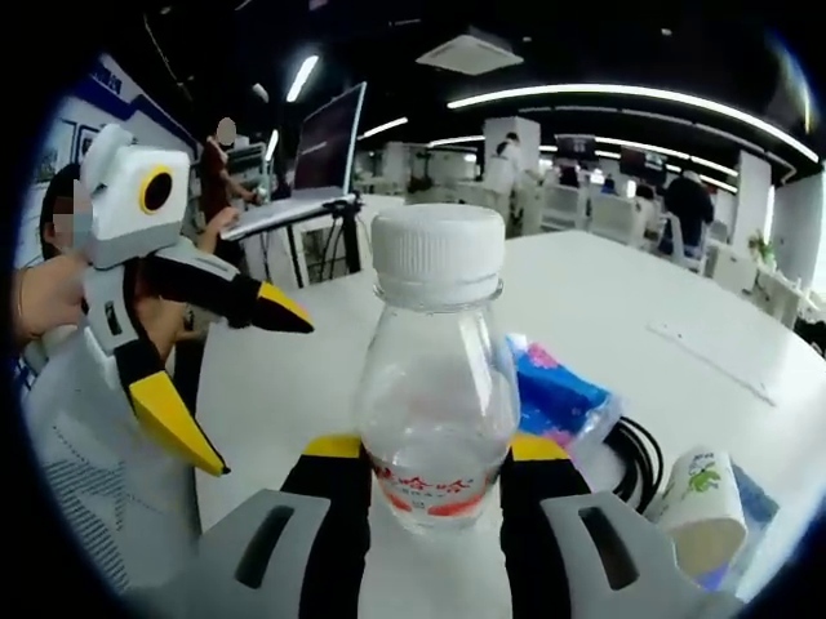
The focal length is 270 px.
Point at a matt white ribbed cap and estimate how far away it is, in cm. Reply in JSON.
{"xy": [436, 252], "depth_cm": 5.4}
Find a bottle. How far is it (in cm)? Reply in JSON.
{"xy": [436, 400], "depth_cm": 6.6}
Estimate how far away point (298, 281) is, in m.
1.410
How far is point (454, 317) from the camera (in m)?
0.062
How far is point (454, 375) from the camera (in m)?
0.065
